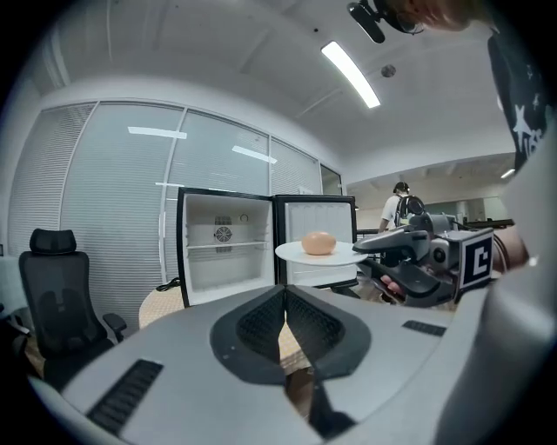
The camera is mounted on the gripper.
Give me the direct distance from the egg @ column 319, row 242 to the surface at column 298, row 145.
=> 2.24 m
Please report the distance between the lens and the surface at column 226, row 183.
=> 1.26 m
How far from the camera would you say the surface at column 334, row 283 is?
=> 0.54 m
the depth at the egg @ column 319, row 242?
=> 0.21 m
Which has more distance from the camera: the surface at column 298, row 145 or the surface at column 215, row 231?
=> the surface at column 298, row 145
